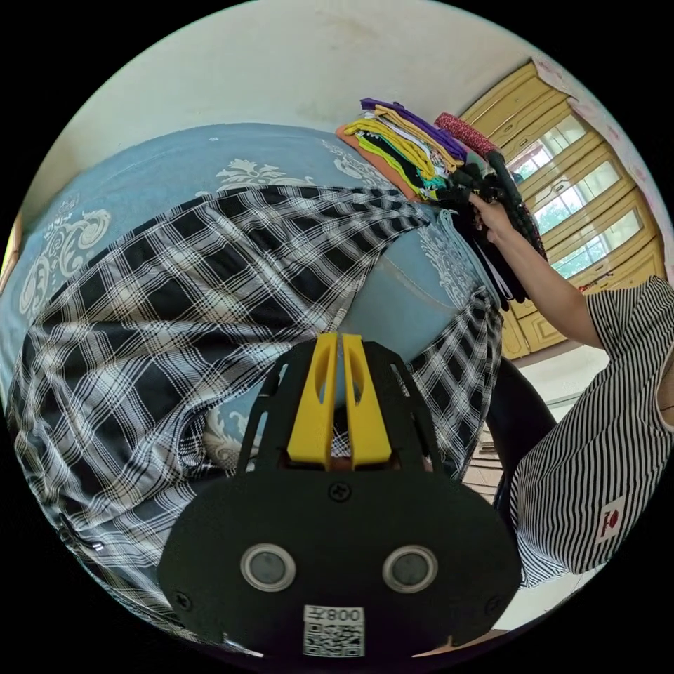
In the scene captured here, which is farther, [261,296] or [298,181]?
[298,181]

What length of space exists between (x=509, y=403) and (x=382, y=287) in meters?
0.524

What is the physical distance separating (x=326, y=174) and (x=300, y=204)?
20.8 cm

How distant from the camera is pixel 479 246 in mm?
548

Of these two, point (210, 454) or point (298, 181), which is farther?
point (298, 181)

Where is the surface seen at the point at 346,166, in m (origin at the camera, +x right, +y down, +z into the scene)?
(0.024, -0.571, 0.490)

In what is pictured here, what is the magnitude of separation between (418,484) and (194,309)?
255 mm

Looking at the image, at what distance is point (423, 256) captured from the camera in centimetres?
46.2

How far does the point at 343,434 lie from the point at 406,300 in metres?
0.269

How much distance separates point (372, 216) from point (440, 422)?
471 millimetres

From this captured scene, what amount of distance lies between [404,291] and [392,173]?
1.904 feet

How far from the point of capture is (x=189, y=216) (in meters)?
0.215

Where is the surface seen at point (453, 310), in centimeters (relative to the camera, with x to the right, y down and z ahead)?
(28.8, -7.9, 44.2)

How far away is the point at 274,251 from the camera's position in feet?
0.869

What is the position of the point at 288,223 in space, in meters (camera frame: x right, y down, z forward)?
(-0.086, -0.203, 0.296)

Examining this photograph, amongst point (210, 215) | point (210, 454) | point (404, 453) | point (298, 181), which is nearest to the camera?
point (404, 453)

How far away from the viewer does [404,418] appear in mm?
72

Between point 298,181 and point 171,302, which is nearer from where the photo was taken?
point 171,302

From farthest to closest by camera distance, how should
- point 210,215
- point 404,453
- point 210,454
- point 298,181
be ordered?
point 298,181
point 210,215
point 210,454
point 404,453

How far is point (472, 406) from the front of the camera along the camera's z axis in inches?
13.57

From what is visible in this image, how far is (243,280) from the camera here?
0.756 feet

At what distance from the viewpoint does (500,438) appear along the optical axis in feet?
1.414

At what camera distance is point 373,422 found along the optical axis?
2.83 inches
